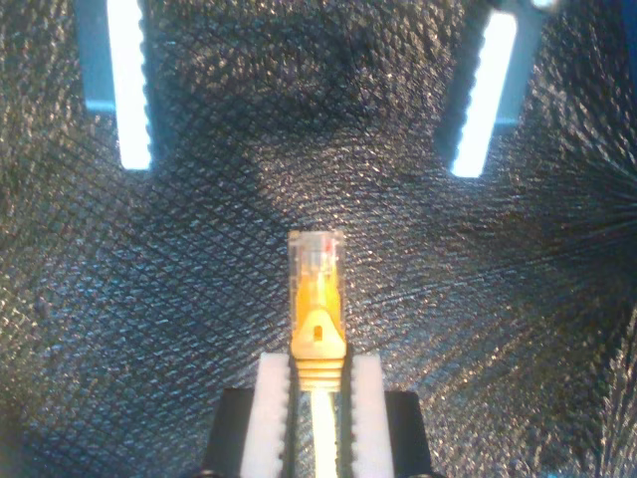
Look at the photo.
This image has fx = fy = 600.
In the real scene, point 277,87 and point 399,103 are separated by 9 cm, point to point.
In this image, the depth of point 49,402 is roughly 43 cm.
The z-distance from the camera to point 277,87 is 44 cm.
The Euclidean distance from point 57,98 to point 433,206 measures 28 cm.
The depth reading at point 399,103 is 44 cm.
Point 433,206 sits 45 cm from the camera.
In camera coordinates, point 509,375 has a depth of 44 cm.
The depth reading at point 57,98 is 42 cm.
